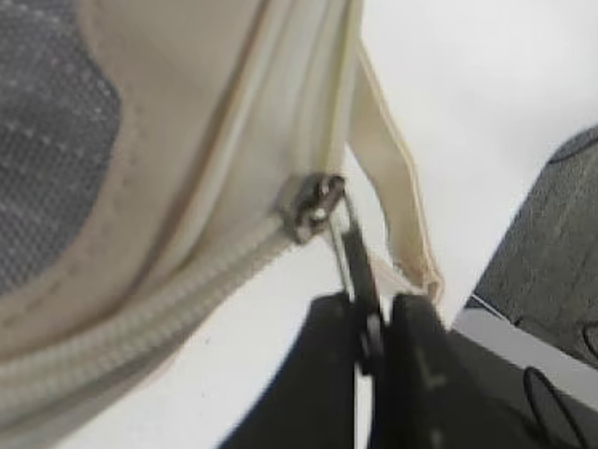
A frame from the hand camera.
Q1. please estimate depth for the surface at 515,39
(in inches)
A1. about 12.7 in

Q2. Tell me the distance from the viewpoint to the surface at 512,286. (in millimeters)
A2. about 1409 mm

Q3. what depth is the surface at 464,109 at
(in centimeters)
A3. about 31.6 cm

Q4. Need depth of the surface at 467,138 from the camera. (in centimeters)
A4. about 31.8 cm

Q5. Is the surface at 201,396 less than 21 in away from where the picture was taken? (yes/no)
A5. yes

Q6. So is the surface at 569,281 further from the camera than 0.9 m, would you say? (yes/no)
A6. yes

